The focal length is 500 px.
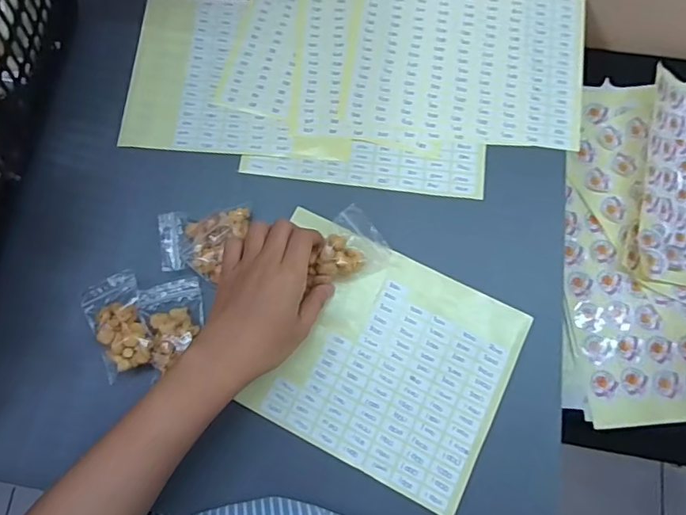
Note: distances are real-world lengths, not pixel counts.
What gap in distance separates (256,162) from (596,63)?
14.71 inches

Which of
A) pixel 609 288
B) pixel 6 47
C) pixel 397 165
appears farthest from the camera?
pixel 609 288

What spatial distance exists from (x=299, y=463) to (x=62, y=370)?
0.204 metres

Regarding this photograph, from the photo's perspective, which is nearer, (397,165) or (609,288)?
(397,165)

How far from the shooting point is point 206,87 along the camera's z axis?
0.454 m

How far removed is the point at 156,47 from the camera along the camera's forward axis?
0.465 m

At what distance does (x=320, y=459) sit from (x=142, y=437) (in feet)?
0.454

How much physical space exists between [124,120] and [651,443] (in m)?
0.546

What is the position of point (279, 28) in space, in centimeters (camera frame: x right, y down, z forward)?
(-6.1, -21.8, 47.1)

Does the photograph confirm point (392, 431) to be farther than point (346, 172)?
No

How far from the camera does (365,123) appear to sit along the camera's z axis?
445 mm

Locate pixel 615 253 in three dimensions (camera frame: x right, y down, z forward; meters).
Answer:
(0.255, -0.004, 0.493)

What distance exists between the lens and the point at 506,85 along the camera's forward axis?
1.515ft

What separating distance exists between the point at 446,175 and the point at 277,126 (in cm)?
15.5

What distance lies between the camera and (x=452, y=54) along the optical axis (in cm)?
46.8

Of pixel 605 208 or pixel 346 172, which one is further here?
pixel 605 208

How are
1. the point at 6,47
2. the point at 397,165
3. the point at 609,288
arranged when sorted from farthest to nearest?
1. the point at 609,288
2. the point at 397,165
3. the point at 6,47

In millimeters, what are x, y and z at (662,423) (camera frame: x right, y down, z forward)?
(276, 144, 457)

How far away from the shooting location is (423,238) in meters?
0.430

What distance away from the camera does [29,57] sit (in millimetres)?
380

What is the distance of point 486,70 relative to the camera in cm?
46.5

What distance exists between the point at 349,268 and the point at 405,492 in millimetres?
170

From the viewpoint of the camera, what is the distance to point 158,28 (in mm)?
471
